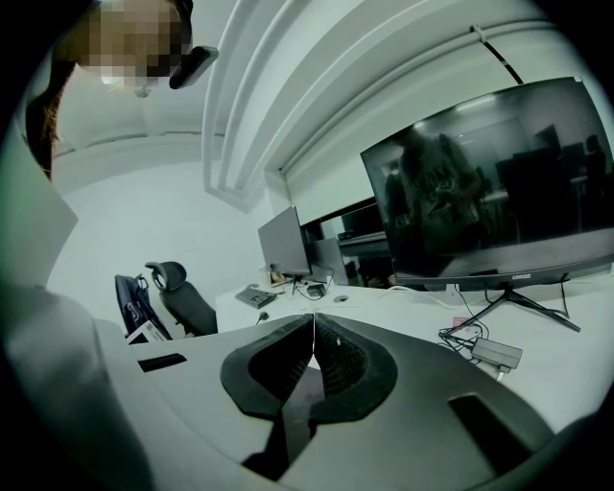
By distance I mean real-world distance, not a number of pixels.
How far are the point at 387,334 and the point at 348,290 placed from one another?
0.60 metres

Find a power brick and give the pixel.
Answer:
[499, 353]

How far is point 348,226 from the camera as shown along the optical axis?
3.390 feet

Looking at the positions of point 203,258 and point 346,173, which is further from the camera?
point 203,258

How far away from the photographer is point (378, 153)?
29.2cm

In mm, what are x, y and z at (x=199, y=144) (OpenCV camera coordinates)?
(-1644, -1420, 1459)

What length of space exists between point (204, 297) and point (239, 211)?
1.13m

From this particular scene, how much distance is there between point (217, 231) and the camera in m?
1.54

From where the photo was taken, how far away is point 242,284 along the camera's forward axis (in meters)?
1.63

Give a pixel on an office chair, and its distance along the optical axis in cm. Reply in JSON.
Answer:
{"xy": [187, 301], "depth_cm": 52.3}

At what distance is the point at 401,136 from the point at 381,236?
0.65 metres

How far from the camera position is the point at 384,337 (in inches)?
2.62

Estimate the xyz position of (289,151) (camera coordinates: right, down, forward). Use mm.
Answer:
(-211, -750, 1026)

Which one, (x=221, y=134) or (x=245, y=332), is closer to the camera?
(x=245, y=332)

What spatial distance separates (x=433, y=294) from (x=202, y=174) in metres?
1.97

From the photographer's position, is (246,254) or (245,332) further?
(246,254)

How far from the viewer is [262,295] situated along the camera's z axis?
774 mm

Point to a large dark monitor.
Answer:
(489, 192)

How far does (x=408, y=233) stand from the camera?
0.30 metres

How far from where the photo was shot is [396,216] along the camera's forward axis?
0.31 m
